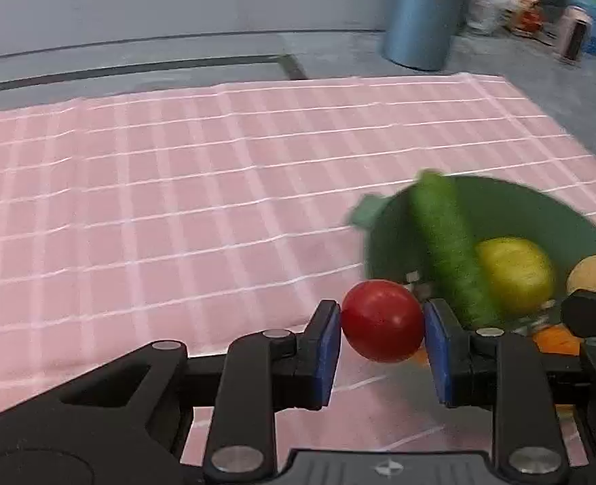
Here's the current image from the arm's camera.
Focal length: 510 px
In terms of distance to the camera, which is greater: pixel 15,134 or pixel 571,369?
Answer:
I'd go with pixel 15,134.
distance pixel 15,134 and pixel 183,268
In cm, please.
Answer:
~26.6 cm
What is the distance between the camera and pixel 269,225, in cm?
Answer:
I'd estimate 41.1 cm.
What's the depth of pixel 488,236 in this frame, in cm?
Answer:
The camera is 36.4 cm from pixel 488,236.
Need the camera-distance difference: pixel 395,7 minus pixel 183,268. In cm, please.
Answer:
Pixel 395,7 is 114.8 cm farther back.
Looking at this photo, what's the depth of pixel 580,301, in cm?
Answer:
Estimated at 15.2 cm.
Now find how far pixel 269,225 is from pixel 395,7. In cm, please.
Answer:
~137.9 cm
